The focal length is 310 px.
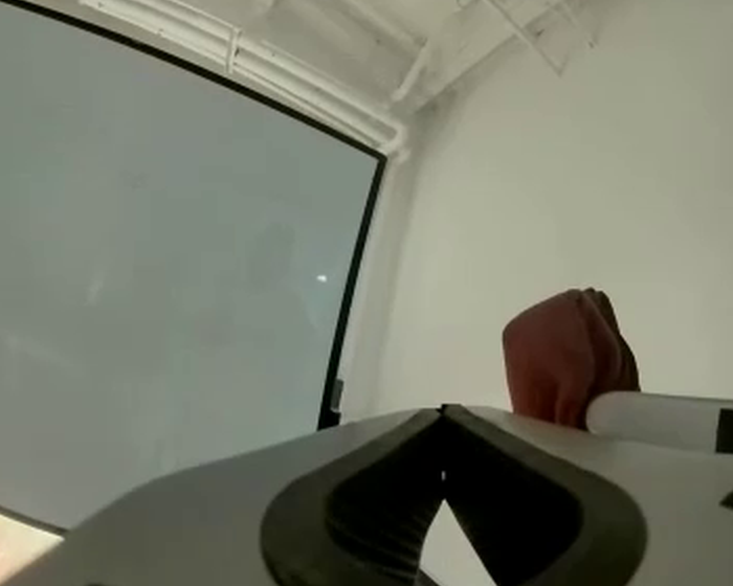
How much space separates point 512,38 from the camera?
1798 millimetres

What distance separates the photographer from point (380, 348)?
2383 mm

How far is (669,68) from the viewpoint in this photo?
2.675 ft

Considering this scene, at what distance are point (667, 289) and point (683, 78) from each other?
3.312 feet

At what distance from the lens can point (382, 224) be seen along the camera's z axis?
2.477 metres

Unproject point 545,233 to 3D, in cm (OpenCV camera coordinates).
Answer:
(86.7, -28.3, 135.6)

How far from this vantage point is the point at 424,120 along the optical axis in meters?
2.733

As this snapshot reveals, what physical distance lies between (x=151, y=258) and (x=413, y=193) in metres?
2.317

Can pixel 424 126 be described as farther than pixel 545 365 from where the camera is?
Yes

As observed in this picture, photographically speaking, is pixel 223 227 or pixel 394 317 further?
pixel 394 317

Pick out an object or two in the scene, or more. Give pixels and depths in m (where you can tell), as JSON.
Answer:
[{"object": "whiteboard", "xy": [78, 266]}, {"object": "cloth", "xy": [568, 356], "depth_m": 0.127}]

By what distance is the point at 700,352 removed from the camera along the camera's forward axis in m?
0.679

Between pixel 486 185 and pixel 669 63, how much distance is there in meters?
1.238

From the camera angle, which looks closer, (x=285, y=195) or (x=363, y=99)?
(x=285, y=195)

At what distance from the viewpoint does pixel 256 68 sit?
1.836 meters

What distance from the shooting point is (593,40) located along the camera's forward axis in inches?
47.49

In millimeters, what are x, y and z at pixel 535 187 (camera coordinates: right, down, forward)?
(889, -562, 1461)

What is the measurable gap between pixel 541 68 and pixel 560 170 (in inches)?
36.20
